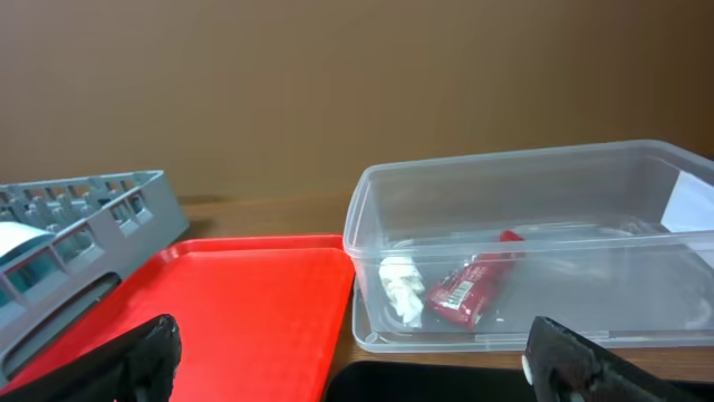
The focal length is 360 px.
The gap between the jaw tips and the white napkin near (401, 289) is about 21 cm.
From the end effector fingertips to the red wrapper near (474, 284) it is 21 cm.
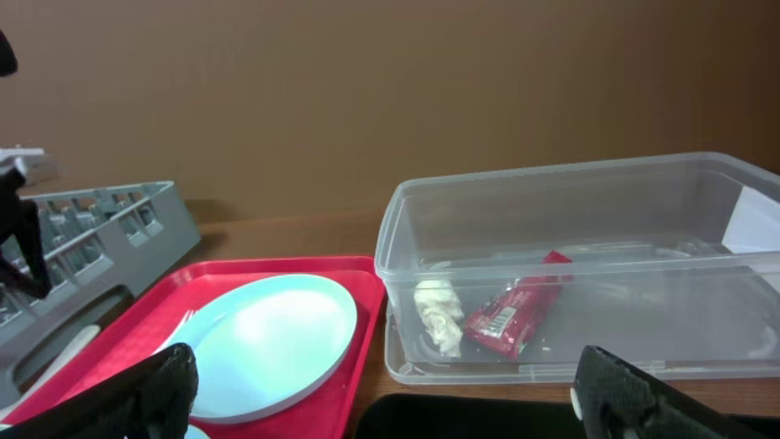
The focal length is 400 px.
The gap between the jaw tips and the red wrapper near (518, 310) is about 20 cm.
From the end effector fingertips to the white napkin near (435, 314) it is 21 cm.
